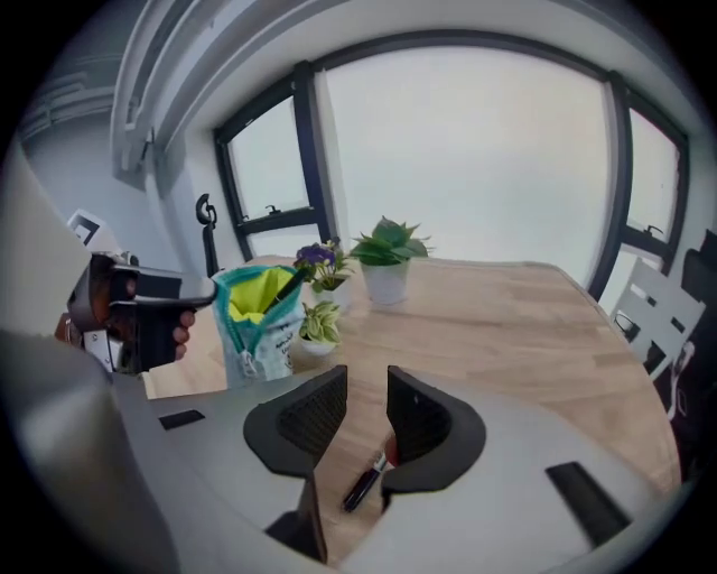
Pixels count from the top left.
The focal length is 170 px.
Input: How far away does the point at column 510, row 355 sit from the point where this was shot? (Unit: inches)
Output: 7.8 inches
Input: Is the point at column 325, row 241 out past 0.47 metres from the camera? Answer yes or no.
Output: yes
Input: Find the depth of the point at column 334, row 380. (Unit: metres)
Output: 0.086 metres
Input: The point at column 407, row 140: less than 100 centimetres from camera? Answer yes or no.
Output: yes
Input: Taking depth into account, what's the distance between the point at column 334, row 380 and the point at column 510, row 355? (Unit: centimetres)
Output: 26.4 centimetres
